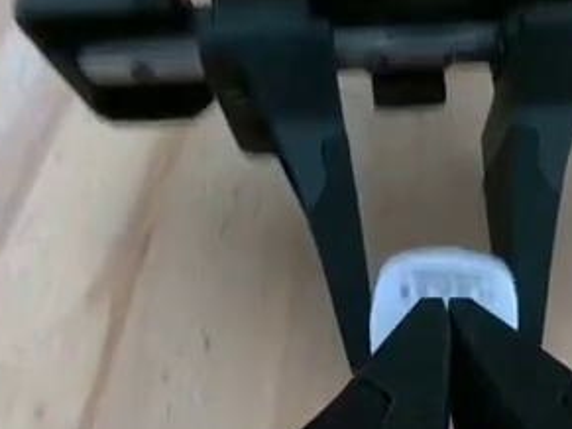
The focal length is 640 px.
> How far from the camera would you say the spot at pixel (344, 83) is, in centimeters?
Depth: 23 centimeters.
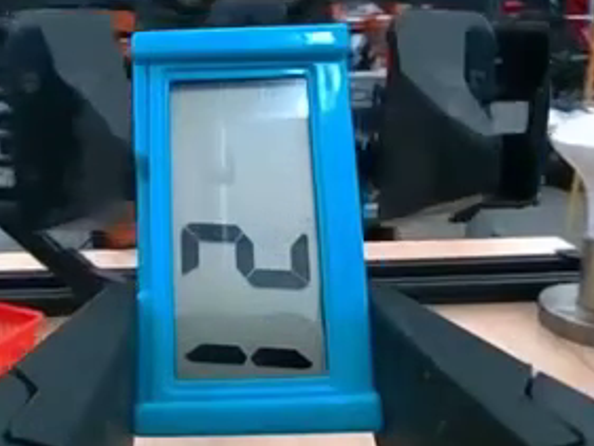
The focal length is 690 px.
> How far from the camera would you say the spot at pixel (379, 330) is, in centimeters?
Depth: 9 centimeters.
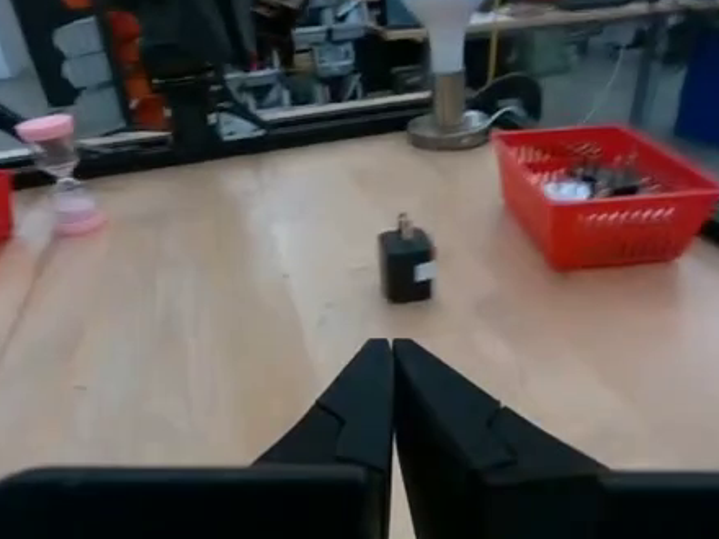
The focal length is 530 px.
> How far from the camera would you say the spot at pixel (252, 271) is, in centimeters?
Depth: 40 centimeters.
